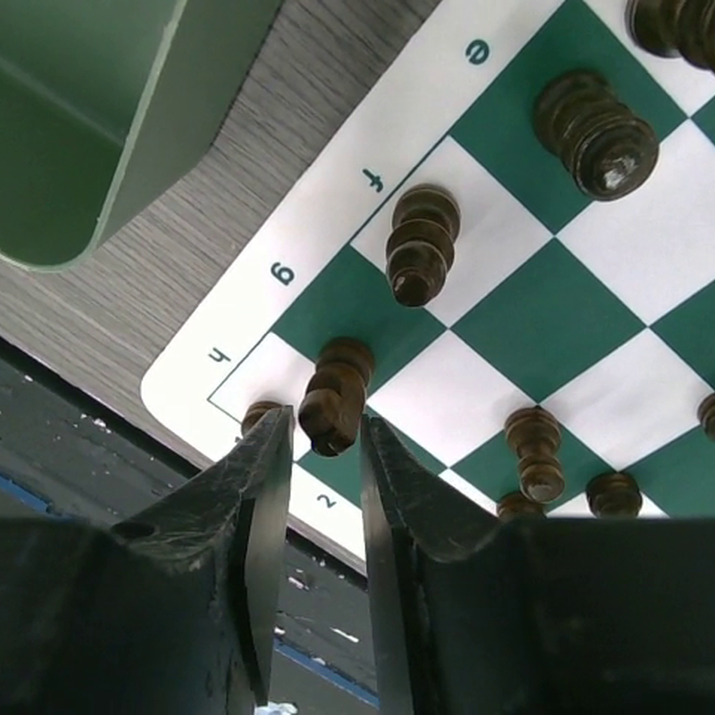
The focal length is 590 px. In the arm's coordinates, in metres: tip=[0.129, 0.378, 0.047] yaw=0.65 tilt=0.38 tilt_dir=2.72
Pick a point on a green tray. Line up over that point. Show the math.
Green tray: at (32, 119)
Going straight down, the gripper lands at: (323, 427)
Error right in the picture ~ -0.073 m
Error up in the picture ~ 0.069 m
Picture right, in the arm's axes = (cos(yaw), sin(yaw)) = (cos(0.65), sin(0.65)) = (0.796, 0.605)
Picture up, in the arm's axes = (-sin(yaw), cos(yaw)) = (-0.605, 0.796)
Move = error right * picture right + error up * picture up = -0.073 * (0.796, 0.605) + 0.069 * (-0.605, 0.796) = (-0.100, 0.011) m
New position = tip + move = (0.129, 0.378) + (-0.100, 0.011) = (0.029, 0.389) m
Length of the move = sqrt((-0.100)**2 + 0.011**2) = 0.101 m
Lined up to begin with (within 0.02 m)? 0.101 >= 0.02, so no
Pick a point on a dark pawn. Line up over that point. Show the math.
Dark pawn: at (602, 142)
Going straight down, the gripper lands at: (323, 427)
Error right in the picture ~ 0.047 m
Error up in the picture ~ 0.075 m
Picture right, in the arm's axes = (cos(yaw), sin(yaw)) = (cos(0.65), sin(0.65)) = (0.796, 0.605)
Picture up, in the arm's axes = (-sin(yaw), cos(yaw)) = (-0.605, 0.796)
Move = error right * picture right + error up * picture up = 0.047 * (0.796, 0.605) + 0.075 * (-0.605, 0.796) = (-0.008, 0.088) m
New position = tip + move = (0.129, 0.378) + (-0.008, 0.088) = (0.121, 0.466) m
Length of the move = sqrt((-0.008)**2 + 0.088**2) = 0.088 m
Lined up to begin with (within 0.02 m)? 0.088 >= 0.02, so no
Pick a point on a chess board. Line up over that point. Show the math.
Chess board: at (602, 313)
Going straight down, the gripper lands at: (323, 427)
Error right in the picture ~ 0.068 m
Error up in the picture ~ 0.024 m
Picture right, in the arm's axes = (cos(yaw), sin(yaw)) = (cos(0.65), sin(0.65)) = (0.796, 0.605)
Picture up, in the arm's axes = (-sin(yaw), cos(yaw)) = (-0.605, 0.796)
Move = error right * picture right + error up * picture up = 0.068 * (0.796, 0.605) + 0.024 * (-0.605, 0.796) = (0.040, 0.060) m
New position = tip + move = (0.129, 0.378) + (0.040, 0.060) = (0.169, 0.438) m
Length of the move = sqrt(0.040**2 + 0.060**2) = 0.072 m
Lined up to begin with (within 0.02 m)? 0.072 >= 0.02, so no
